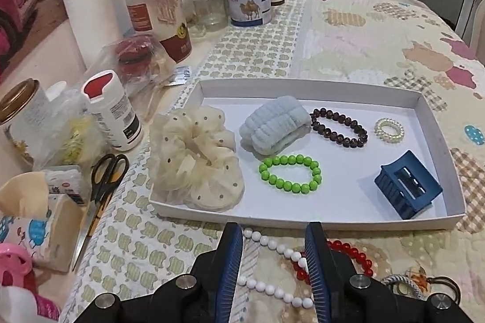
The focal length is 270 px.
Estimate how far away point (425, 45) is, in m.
0.528
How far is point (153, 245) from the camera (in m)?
0.260
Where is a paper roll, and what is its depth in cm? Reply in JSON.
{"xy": [87, 14], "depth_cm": 31.9}
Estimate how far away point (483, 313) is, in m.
0.191
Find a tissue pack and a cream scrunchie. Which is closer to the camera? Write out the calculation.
Tissue pack: at (54, 231), depth ≈ 22.5 cm
Cream scrunchie: at (195, 160), depth ≈ 28.3 cm
Comparison: 22.5 < 28.3
Closer to the camera: tissue pack
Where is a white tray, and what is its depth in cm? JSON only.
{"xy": [443, 147], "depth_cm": 30.0}
